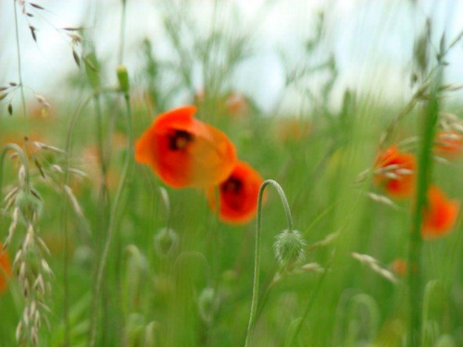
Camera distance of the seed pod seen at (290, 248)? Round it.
48 centimetres.
